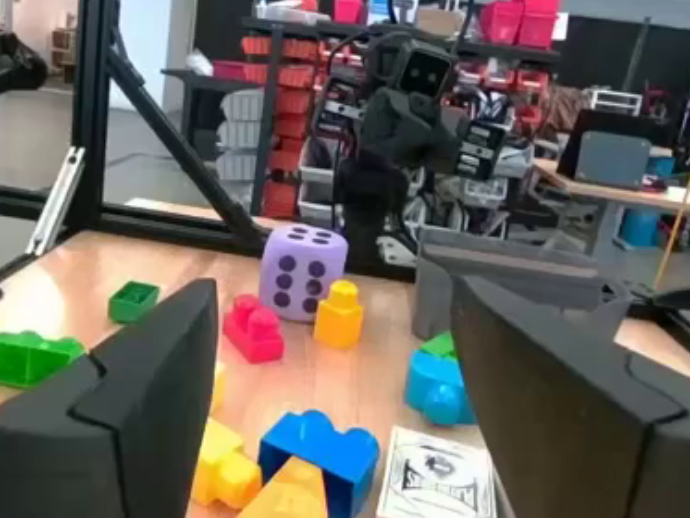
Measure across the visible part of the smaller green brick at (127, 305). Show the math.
Actual span ≈ 4.7 cm
Endpoints: (113, 320), (148, 285)
Apparent span = √((148 − 113)² + (320 − 285)²) = 49 px
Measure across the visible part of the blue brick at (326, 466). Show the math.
Actual span ≈ 6.8 cm
Endpoints: (261, 440), (371, 484)
Apparent span = √((371 − 261)² + (484 − 440)²) = 118 px
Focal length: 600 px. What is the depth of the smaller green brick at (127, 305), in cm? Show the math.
Distance = focal length × actual span ÷ apparent span = 600 × 4.7 ÷ 49 = 57.6 cm
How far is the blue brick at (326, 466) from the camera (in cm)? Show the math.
Distance = focal length × actual span ÷ apparent span = 600 × 6.8 ÷ 118 = 34.6 cm
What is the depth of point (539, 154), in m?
2.689
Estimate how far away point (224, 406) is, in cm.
44.0
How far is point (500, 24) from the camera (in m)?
2.183
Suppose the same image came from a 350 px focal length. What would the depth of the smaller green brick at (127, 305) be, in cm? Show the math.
Distance = focal length × actual span ÷ apparent span = 350 × 4.7 ÷ 49 = 33.6 cm
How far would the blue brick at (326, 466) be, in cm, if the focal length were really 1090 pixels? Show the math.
Distance = focal length × actual span ÷ apparent span = 1090 × 6.8 ÷ 118 = 62.8 cm
